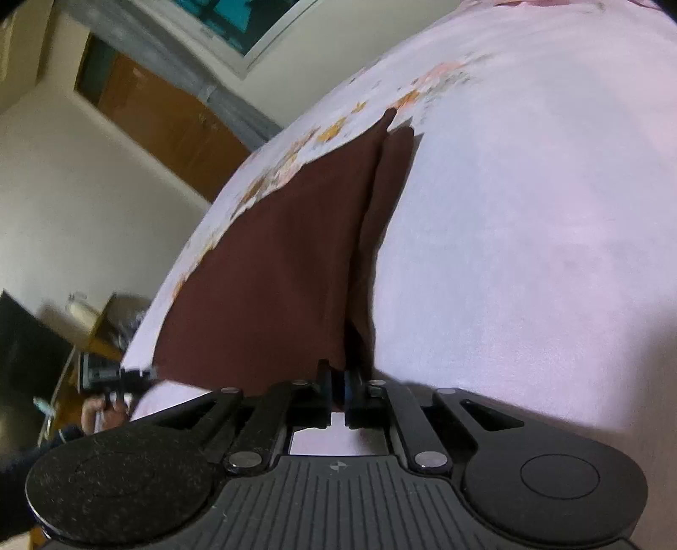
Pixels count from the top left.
Work out which of pixel 378,227 and the cluttered desk at 105,347 is closer to the camera. Format: JSON
=> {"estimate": "pixel 378,227"}
Does pixel 466,66 appear deeper in the image than the wooden door at 169,127? Format: JSON
=> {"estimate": false}
How much distance separates the camera from pixel 470,380? Give it in feet. Format: JSON
=> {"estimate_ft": 0.3}
Pixel 252,71 is further than pixel 472,328 by how much? Give it in feet. Format: JSON
=> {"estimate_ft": 4.7}
Depth ordering question: pixel 92,224 in front of pixel 227,63 relative to the camera? Format: JSON
=> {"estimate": false}
